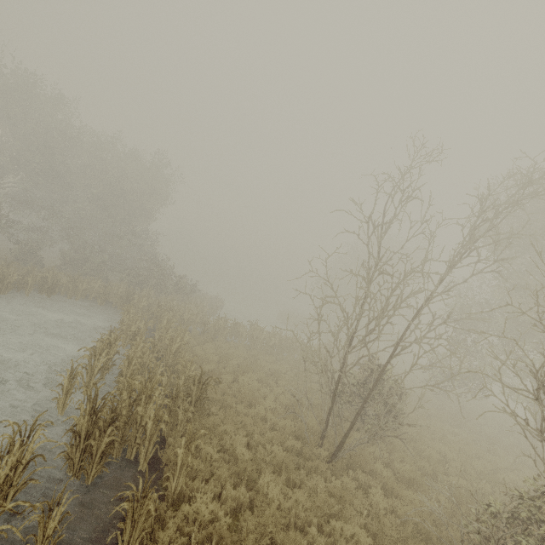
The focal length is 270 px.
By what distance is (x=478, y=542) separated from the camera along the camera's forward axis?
6438mm

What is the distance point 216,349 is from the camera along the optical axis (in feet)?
55.0

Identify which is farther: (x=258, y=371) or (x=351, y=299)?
(x=351, y=299)

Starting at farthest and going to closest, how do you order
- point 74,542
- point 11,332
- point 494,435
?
point 494,435 > point 11,332 > point 74,542

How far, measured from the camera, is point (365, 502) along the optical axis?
718cm

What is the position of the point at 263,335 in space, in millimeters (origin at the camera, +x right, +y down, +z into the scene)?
(-678, 4744, 20656)

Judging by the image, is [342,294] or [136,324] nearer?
[136,324]

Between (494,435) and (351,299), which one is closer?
(494,435)

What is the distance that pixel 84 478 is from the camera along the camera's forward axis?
585 cm

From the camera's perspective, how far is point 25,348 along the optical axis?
1077cm

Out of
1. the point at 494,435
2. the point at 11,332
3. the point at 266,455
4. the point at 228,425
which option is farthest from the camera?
the point at 494,435

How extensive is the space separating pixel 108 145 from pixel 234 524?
114 feet

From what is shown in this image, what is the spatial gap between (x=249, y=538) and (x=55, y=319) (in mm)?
15245

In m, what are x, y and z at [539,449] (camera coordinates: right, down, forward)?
(15.75, 10.43, 16.08)

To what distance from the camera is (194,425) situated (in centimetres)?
821

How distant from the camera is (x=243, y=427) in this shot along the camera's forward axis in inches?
361

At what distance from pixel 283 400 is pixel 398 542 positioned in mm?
6222

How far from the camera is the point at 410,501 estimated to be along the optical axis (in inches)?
286

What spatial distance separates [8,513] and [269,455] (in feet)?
18.6

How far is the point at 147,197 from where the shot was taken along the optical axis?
100ft

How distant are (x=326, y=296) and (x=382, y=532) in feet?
21.1
